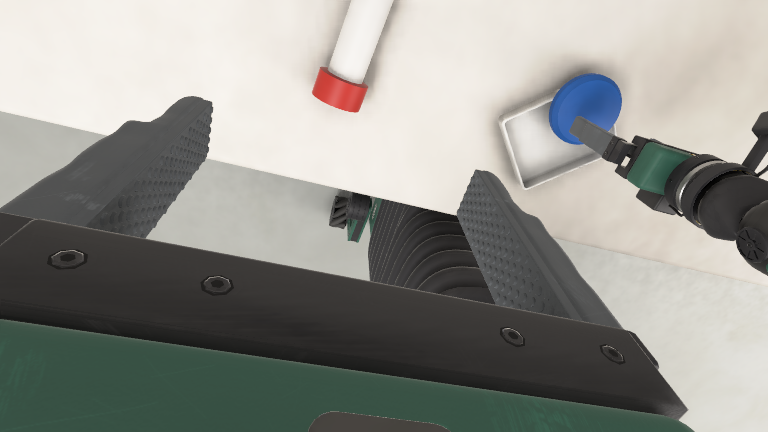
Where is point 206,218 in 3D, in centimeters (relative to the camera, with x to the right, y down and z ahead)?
(-68.5, 1.0, 166.7)

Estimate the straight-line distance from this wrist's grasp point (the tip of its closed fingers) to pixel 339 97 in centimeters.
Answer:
40.6

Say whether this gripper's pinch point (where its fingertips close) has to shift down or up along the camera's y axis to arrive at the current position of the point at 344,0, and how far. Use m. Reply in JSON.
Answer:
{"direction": "up", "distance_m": 0.262}

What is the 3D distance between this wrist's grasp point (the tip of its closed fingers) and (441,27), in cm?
48.5

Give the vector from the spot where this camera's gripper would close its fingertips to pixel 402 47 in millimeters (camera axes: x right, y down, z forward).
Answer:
(42, -213, 421)

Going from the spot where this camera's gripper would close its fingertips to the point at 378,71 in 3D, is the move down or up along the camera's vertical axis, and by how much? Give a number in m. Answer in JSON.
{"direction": "up", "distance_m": 0.184}

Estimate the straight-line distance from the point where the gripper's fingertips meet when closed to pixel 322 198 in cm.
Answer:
149.4

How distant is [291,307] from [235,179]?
1627mm

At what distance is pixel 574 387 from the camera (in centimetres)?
7.0

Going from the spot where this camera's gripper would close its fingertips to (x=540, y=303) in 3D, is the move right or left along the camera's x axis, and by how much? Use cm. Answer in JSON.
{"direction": "right", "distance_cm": 6.0}

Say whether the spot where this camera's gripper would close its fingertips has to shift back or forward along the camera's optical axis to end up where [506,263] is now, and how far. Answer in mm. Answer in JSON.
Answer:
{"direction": "back", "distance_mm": 40}

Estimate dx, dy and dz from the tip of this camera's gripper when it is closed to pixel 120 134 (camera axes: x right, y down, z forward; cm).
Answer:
(-5.8, 0.0, -6.2)

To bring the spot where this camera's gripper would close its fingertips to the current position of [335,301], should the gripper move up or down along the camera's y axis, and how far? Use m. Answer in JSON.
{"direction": "down", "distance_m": 0.037}

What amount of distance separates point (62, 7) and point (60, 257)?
2.192 ft

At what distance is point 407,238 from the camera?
2.946ft

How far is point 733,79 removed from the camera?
663 mm

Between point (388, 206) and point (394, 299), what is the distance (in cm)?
109.3

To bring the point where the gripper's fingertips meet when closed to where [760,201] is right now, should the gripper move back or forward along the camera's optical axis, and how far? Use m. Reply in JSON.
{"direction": "forward", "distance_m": 0.203}

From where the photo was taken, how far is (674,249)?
0.820 m

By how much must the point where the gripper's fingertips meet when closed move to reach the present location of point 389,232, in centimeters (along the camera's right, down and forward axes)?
(3.0, 6.4, 90.5)
